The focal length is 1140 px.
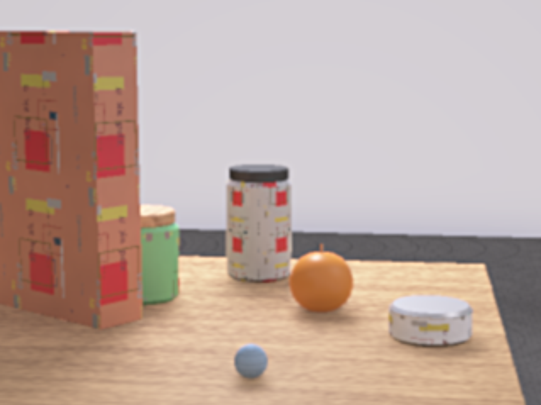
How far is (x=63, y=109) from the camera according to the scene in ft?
3.874

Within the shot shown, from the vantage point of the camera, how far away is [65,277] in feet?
3.975

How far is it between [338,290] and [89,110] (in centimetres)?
32.4

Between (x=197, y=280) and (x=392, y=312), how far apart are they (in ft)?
1.163

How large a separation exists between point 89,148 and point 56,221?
9.8 cm

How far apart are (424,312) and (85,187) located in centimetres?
36.7

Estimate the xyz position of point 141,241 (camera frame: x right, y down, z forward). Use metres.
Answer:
(-0.143, 0.044, 1.273)

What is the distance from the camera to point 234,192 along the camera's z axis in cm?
139.5

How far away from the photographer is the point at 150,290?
1282 millimetres

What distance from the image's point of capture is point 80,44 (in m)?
1.152

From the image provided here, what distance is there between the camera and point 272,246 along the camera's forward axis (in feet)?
4.579

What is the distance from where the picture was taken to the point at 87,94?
3.785 ft

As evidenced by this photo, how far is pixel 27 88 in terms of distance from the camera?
121.5 centimetres

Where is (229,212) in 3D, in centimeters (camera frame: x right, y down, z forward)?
(-5.0, 1.3, 140.8)

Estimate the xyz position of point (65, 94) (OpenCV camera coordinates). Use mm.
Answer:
(-209, -110, 1176)

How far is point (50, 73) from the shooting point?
1.188 m
